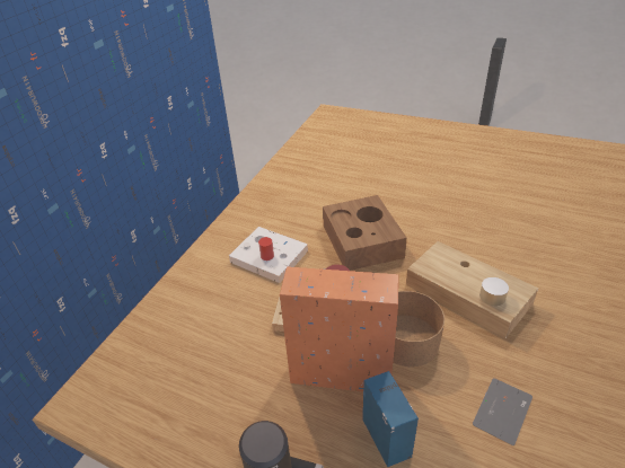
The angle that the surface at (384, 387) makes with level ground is 0°.
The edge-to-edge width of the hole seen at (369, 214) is 5.0 cm.
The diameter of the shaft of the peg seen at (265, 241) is 2.6 cm.
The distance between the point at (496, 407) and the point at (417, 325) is 16.3 cm.
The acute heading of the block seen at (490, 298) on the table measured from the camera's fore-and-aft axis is 45°.
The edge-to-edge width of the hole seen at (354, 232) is 3.1 cm.
